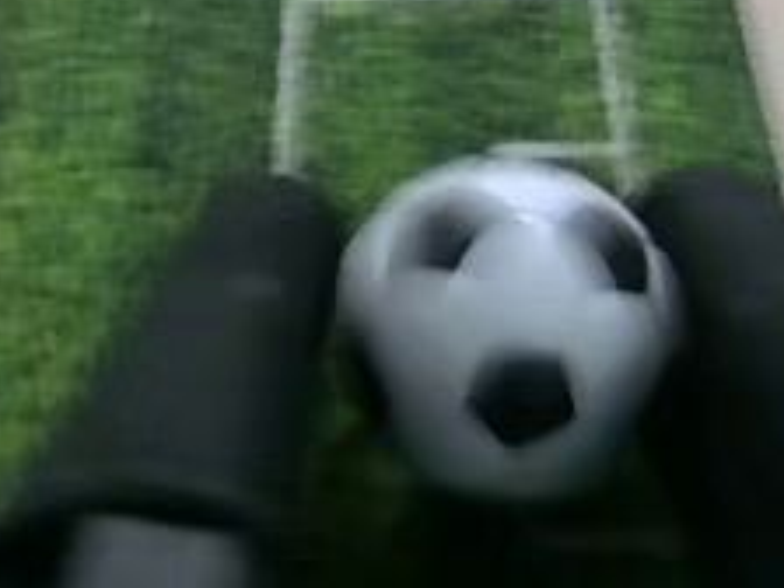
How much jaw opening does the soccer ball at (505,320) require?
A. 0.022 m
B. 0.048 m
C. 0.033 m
A
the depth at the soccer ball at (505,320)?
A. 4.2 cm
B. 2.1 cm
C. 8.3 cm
C
